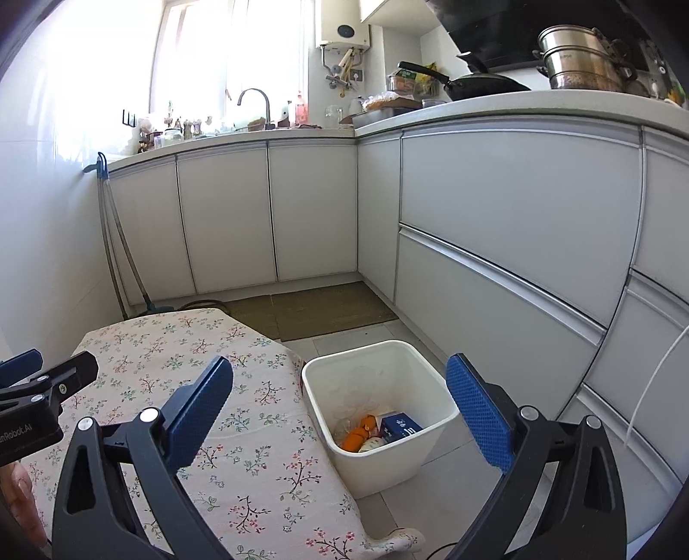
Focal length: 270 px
How much farther than the surface at [429, 228] is the surface at [288, 93] from the camera? (in centimeters) Digits only. Answer: 67.6
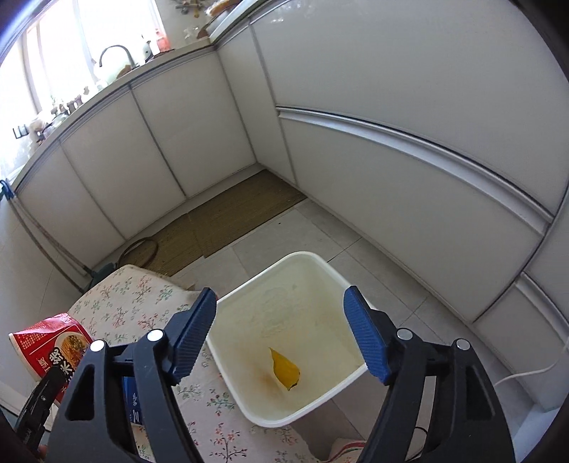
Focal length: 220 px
How much farther than the surface at [374, 133] is the surface at [322, 179] from the camera? (in centimeters) Digits only. Answer: 28.2
